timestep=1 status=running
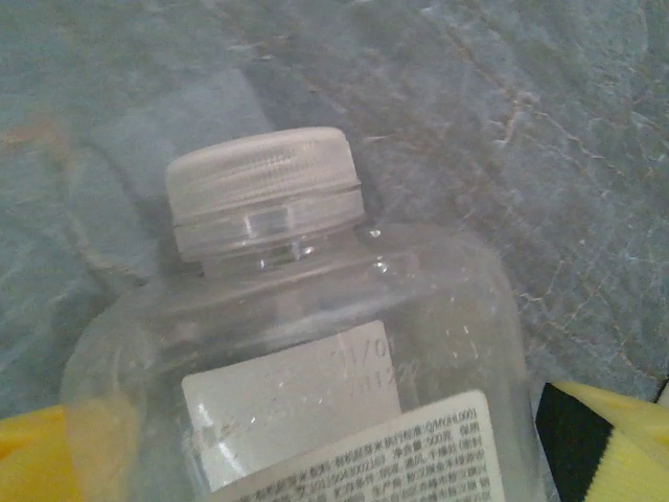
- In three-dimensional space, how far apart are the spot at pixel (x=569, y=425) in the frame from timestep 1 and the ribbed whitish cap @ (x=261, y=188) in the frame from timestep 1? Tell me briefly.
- Just about 8.2cm.
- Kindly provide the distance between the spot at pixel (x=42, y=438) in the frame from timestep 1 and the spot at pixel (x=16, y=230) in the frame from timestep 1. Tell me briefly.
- Close to 5.6cm.
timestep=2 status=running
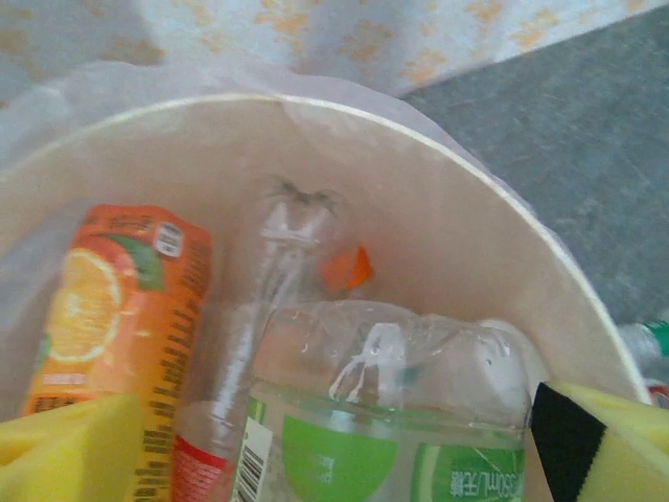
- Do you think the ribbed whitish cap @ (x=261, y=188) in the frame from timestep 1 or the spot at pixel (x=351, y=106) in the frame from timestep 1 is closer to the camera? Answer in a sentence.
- The ribbed whitish cap @ (x=261, y=188) in the frame from timestep 1 is the nearer one.
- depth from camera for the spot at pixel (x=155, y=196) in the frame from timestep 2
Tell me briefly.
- Depth: 18.3cm.
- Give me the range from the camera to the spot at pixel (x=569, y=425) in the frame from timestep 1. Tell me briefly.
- 8.1cm, roughly.
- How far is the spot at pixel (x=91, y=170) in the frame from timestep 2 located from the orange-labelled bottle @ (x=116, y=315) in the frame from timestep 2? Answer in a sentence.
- It's about 5.9cm.
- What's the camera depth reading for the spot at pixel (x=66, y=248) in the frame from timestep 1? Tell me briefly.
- 10.5cm from the camera.
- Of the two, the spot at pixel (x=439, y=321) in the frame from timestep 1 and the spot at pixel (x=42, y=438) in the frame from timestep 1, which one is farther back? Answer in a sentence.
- The farther one is the spot at pixel (x=439, y=321) in the frame from timestep 1.
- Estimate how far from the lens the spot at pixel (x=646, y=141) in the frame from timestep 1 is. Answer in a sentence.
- It's roughly 15.5cm from the lens.
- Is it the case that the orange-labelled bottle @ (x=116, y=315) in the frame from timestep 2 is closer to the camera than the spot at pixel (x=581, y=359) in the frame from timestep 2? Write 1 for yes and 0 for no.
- 0
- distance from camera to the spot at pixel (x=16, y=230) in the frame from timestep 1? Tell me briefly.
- About 10.1cm from the camera.
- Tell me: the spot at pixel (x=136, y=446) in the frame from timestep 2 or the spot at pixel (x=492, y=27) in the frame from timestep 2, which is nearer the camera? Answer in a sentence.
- Pretty sure it's the spot at pixel (x=136, y=446) in the frame from timestep 2.
